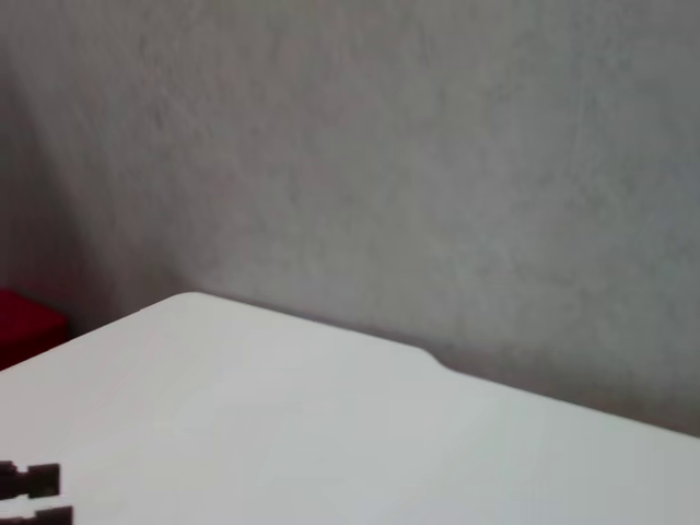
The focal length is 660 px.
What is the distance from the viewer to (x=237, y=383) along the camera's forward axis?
2.206 feet

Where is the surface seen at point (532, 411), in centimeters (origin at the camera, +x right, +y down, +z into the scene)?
(15.0, 12.7, 57.1)

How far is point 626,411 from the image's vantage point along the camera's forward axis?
1.911 feet

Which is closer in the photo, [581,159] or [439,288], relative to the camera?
[581,159]

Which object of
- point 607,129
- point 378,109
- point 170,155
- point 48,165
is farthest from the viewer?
point 48,165

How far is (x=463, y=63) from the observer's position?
55.1 cm

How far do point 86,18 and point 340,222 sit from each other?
1.483 ft

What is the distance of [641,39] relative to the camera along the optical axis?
0.461 meters

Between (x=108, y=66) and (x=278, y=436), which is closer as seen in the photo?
(x=278, y=436)

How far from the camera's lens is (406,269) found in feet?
2.223

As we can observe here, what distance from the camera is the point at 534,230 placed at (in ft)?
1.865

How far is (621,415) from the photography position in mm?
586

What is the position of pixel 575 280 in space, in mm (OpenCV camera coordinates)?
(185, 14, 562)

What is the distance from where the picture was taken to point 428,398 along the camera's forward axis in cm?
60.7

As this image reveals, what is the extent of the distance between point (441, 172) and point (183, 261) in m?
0.468

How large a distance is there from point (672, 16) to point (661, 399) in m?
0.303

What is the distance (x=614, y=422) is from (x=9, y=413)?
57.1 cm

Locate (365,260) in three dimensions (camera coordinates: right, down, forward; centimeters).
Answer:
(0.9, -0.3, 70.9)

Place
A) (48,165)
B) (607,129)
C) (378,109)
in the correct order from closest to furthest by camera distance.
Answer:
(607,129) → (378,109) → (48,165)

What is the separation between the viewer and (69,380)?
28.41 inches

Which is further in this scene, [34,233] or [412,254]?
[34,233]

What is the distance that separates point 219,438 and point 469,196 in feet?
1.013

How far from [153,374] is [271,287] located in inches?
7.31
